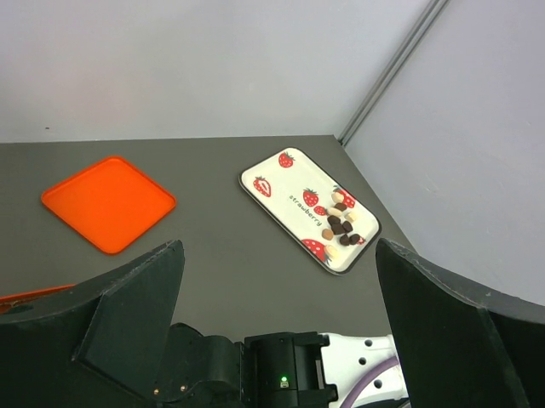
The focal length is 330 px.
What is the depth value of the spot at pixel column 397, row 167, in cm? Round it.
101 cm
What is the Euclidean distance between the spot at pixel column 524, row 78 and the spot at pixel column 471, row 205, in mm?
304 mm
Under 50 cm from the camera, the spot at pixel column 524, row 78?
Nope
